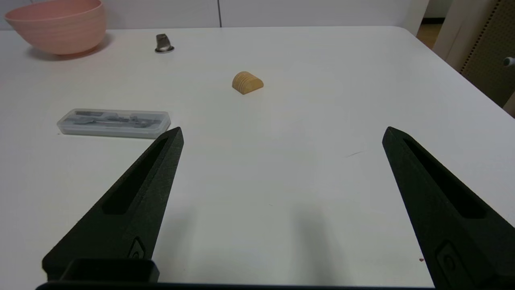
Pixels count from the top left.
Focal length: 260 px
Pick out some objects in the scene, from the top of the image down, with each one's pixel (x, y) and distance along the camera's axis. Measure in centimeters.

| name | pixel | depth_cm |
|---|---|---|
| pink bowl | [56, 27] | 40.9 |
| wooden half cylinder block | [245, 82] | 35.7 |
| clear plastic case | [118, 123] | 30.5 |

